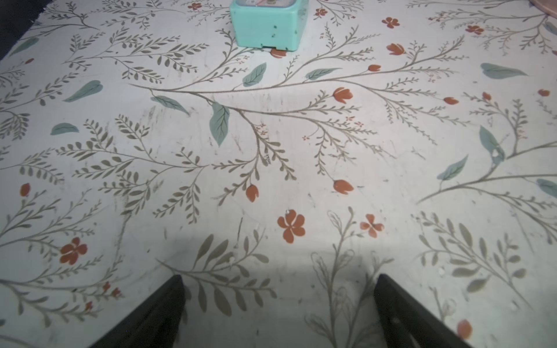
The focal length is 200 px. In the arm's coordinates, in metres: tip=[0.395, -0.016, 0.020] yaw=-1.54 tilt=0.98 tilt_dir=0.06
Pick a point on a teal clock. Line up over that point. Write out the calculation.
Teal clock: pixel (267, 22)
Where the gripper would land: (278, 283)
Gap right in the picture ≈ -0.008 m
Gap up in the picture ≈ 0.180 m
Picture right, in the arm's axes = (cos(yaw), sin(yaw)) = (cos(-1.54), sin(-1.54)) = (0.031, -1.000)
Picture up, in the arm's axes = (-sin(yaw), cos(yaw)) = (1.000, 0.031)
Move = gap right · picture right + gap up · picture up = -0.008 · (0.031, -1.000) + 0.180 · (1.000, 0.031) = (0.180, 0.014) m
New position = tip + move = (0.395, -0.016) + (0.180, 0.014) = (0.575, -0.002) m
Length of the move = √(0.180² + 0.014²) = 0.181 m
Lined up before moving (within 0.02 m)? 0.181 ≥ 0.02, so no
